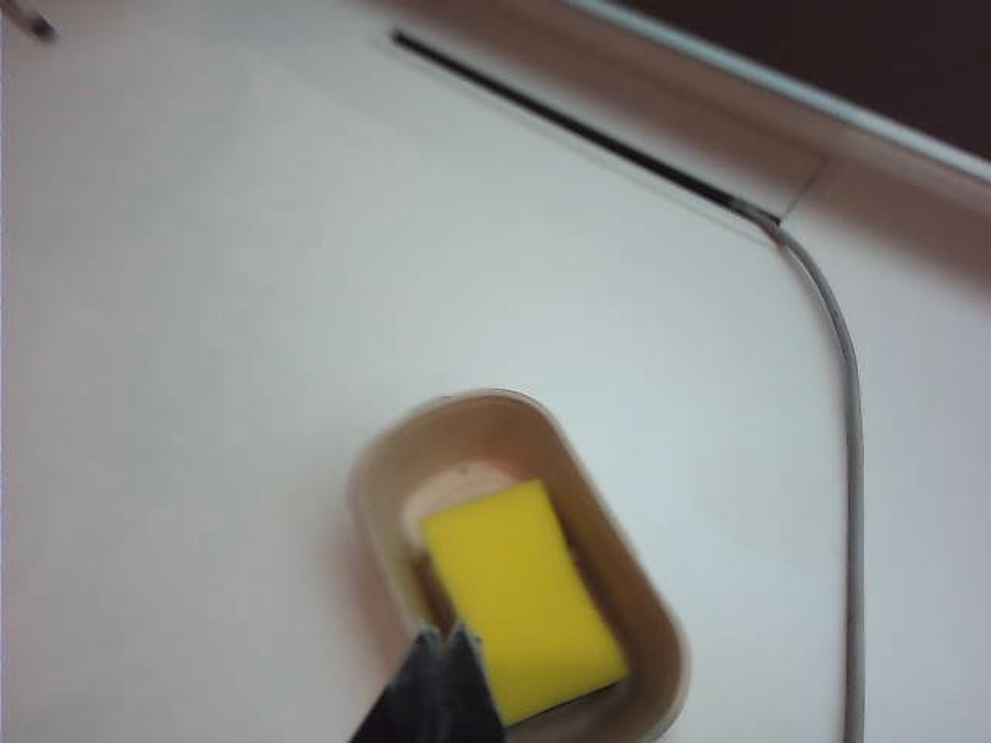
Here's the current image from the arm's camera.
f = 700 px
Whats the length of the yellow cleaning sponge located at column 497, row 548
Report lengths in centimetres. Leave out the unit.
10.0

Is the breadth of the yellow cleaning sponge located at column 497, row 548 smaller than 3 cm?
no

